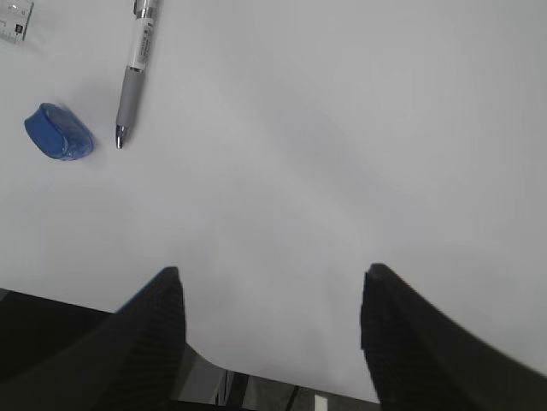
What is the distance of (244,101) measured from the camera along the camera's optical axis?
294mm

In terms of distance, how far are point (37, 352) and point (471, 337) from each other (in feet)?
1.112

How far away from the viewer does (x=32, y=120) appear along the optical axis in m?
0.267

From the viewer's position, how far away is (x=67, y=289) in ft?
1.037

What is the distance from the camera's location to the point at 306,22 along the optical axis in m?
0.285

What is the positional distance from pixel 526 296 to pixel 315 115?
0.203 meters

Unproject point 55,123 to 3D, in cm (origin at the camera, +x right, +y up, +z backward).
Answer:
(-13.9, 4.1, -26.8)

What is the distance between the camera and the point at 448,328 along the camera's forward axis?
84mm

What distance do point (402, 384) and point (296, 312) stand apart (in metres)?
0.232

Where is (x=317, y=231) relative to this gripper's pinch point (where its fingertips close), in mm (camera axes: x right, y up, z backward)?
(32, -6, -185)

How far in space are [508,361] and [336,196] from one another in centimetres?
23.1

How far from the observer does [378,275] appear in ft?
0.358

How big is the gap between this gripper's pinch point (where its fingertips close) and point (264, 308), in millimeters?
205

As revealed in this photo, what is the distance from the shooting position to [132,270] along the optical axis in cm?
31.3

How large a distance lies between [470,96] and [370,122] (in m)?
0.069

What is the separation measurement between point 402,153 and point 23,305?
11.87 inches

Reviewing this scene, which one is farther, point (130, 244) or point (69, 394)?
point (130, 244)

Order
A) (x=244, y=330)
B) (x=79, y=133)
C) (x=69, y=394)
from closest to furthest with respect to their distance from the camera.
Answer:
(x=69, y=394), (x=79, y=133), (x=244, y=330)

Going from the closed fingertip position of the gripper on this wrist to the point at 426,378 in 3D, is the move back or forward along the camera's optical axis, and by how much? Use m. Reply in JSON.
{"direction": "back", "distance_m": 0.044}

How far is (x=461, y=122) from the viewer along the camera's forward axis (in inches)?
11.52

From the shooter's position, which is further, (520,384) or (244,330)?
(244,330)

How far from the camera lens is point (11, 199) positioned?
30.7 centimetres

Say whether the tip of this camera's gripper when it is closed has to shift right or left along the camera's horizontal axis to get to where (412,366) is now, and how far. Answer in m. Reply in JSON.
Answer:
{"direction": "right", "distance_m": 0.028}

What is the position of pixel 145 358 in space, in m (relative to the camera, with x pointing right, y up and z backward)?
(-0.027, -0.035, -0.086)

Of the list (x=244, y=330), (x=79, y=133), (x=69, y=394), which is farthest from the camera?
(x=244, y=330)

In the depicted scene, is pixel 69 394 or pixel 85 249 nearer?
pixel 69 394

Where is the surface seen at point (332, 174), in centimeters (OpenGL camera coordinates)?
(4.1, 1.1, -30.0)
